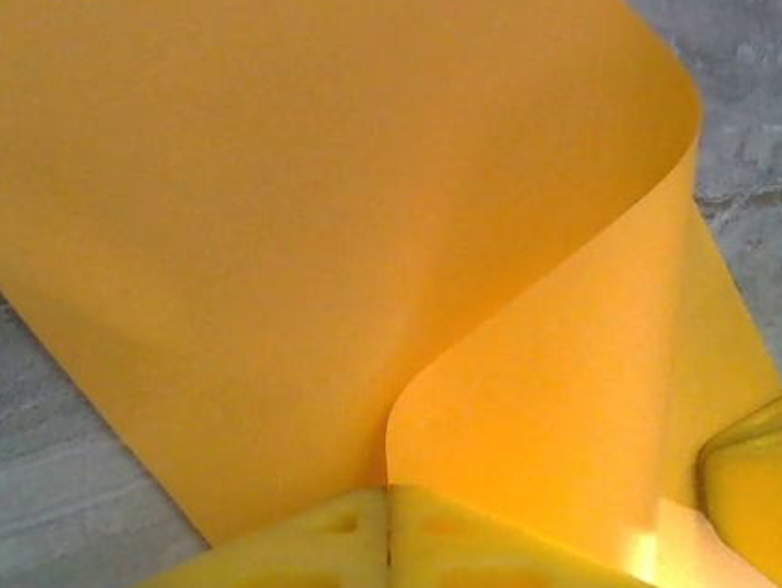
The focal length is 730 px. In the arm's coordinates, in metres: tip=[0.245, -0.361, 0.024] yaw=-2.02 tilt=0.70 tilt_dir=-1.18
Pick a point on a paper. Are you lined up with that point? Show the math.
Paper: at (236, 125)
Going straight down, the gripper lands at: (364, 517)
Offset right in the picture ≈ -0.018 m
Offset up in the picture ≈ 0.051 m
Picture right, in the arm's axes = (cos(yaw), sin(yaw)) = (cos(-2.02), sin(-2.02)) = (-0.434, -0.901)
Picture up, in the arm's axes = (-sin(yaw), cos(yaw)) = (0.901, -0.434)
Move = offset right × picture right + offset up × picture up = -0.018 × (-0.434, -0.901) + 0.051 × (0.901, -0.434) = (0.054, -0.006) m
Goal = tip + move = (0.245, -0.361) + (0.054, -0.006) = (0.299, -0.367) m
Distance to move = √(0.054² + (-0.006)²) = 0.054 m
Lined up (within 0.02 m)? 0.054 ≥ 0.02, so no
